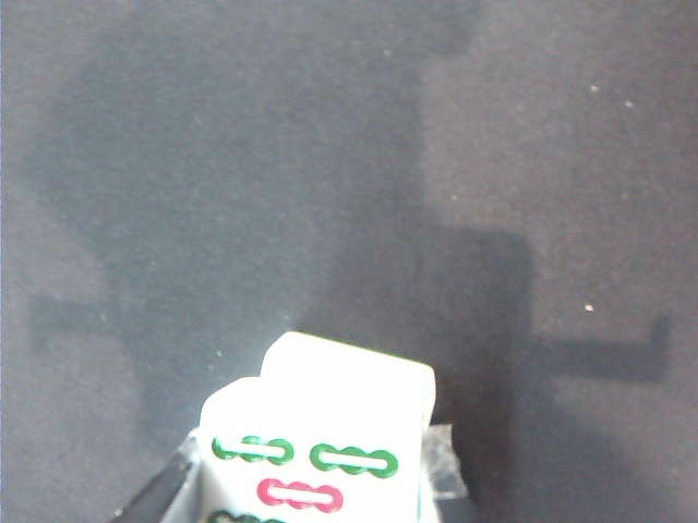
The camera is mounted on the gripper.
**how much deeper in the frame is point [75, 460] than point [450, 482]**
Around 7.6 cm

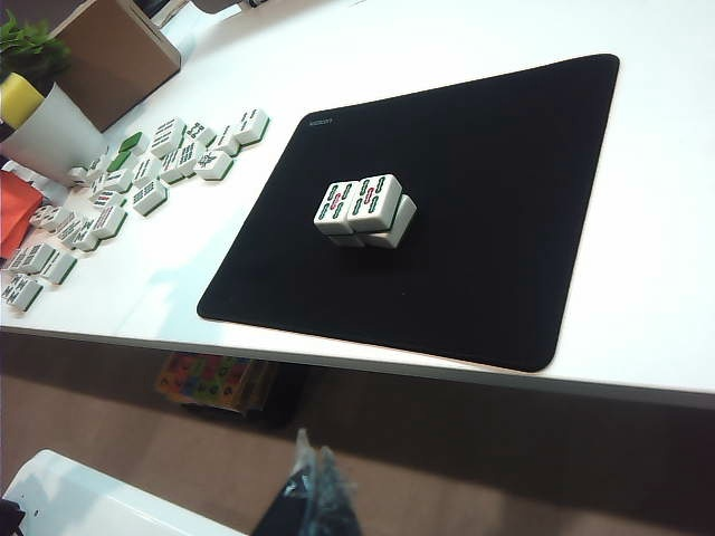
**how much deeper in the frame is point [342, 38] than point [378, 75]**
Around 10.6 cm

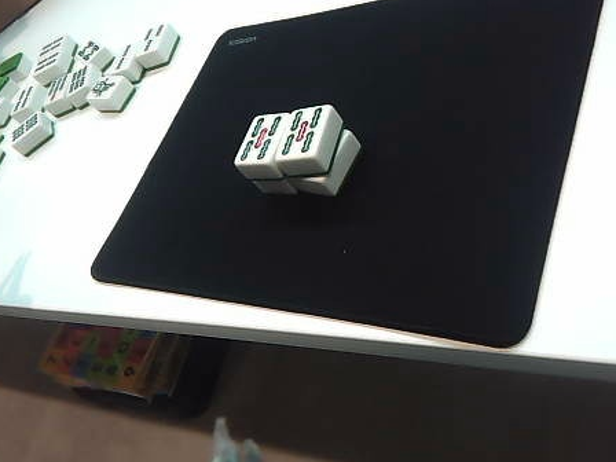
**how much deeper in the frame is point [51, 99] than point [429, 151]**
Around 31.3 cm

